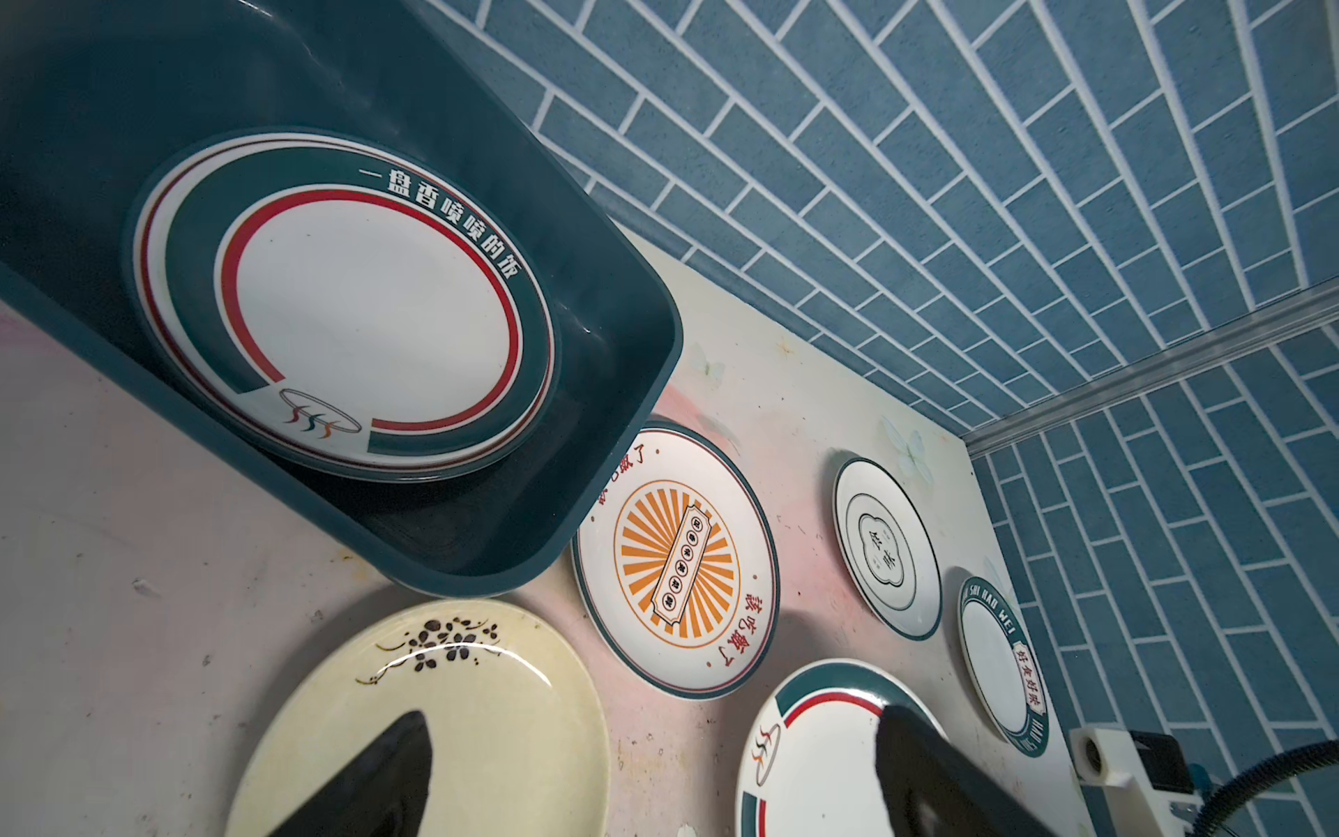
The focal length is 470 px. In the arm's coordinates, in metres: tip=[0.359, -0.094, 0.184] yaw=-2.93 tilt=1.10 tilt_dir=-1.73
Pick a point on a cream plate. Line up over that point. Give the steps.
Cream plate: pixel (471, 664)
Going straight down, the gripper lands at: (425, 741)
Error right in the picture ≈ 0.014 m
Error up in the picture ≈ 0.031 m
Picture right, in the arm's axes = (cos(yaw), sin(yaw)) = (cos(-2.93), sin(-2.93)) = (-0.978, -0.210)
Picture up, in the arm's axes = (-sin(yaw), cos(yaw)) = (0.210, -0.978)
Move = error right * picture right + error up * picture up = 0.014 * (-0.978, -0.210) + 0.031 * (0.210, -0.978) = (-0.007, -0.033) m
Goal = tip + move = (0.359, -0.094) + (-0.007, -0.033) = (0.352, -0.127) m
Distance to move = sqrt((-0.007)^2 + (-0.033)^2) = 0.034 m
Lined up before moving (within 0.02 m)? 0.034 >= 0.02, so no
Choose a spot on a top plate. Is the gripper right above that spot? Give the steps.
Top plate: pixel (341, 300)
Going straight down, the gripper lands at: (425, 741)
Error right in the picture ≈ -0.090 m
Error up in the picture ≈ 0.194 m
Picture right, in the arm's axes = (cos(yaw), sin(yaw)) = (cos(-2.93), sin(-2.93)) = (-0.978, -0.210)
Picture up, in the arm's axes = (-sin(yaw), cos(yaw)) = (0.210, -0.978)
Move = error right * picture right + error up * picture up = -0.090 * (-0.978, -0.210) + 0.194 * (0.210, -0.978) = (0.129, -0.171) m
Goal = tip + move = (0.359, -0.094) + (0.129, -0.171) = (0.488, -0.265) m
Distance to move = sqrt(0.129^2 + (-0.171)^2) = 0.214 m
Lined up (within 0.02 m)? 0.214 >= 0.02, so no
